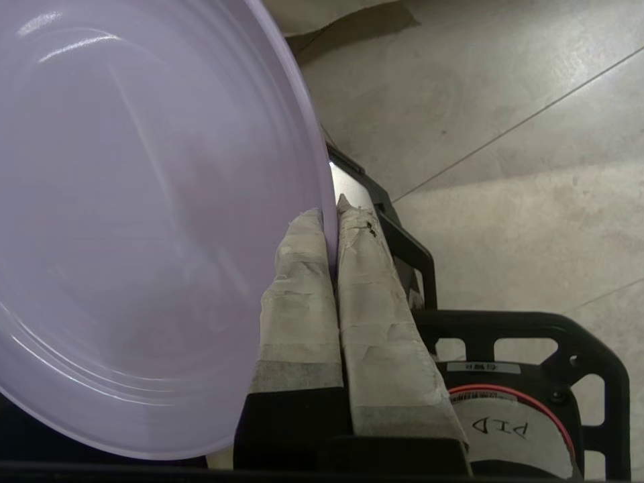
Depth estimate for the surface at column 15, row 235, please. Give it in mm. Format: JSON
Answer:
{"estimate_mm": 182}
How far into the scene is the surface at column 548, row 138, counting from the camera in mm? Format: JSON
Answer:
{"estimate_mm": 733}
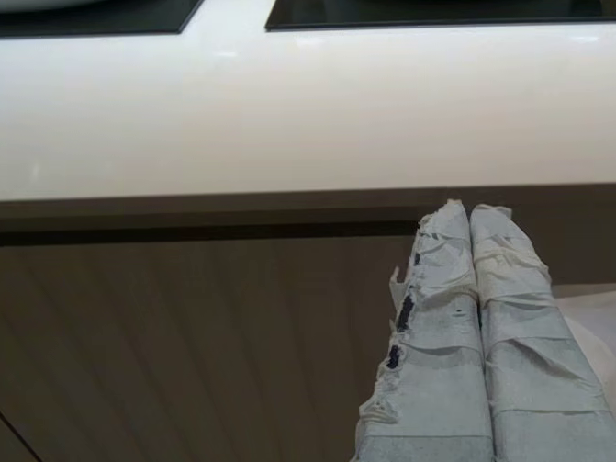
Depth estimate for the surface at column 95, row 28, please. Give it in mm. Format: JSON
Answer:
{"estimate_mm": 666}
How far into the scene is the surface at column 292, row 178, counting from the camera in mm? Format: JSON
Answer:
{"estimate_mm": 408}
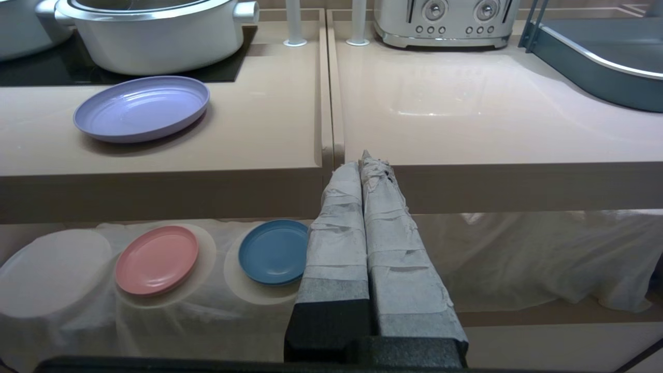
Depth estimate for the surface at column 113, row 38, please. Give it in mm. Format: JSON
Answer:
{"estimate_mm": 582}
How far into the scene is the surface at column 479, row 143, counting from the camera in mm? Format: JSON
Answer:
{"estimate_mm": 476}
